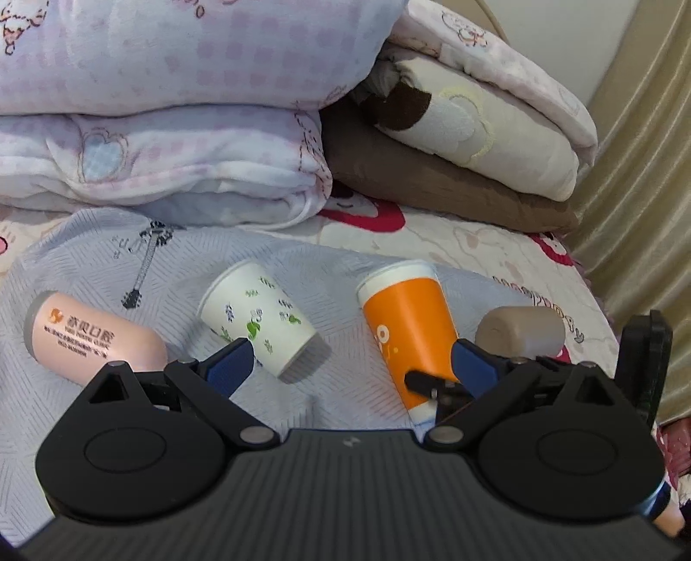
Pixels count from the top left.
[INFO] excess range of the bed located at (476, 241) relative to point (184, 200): 242 mm
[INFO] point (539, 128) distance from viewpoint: 486 mm
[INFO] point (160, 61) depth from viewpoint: 205 mm
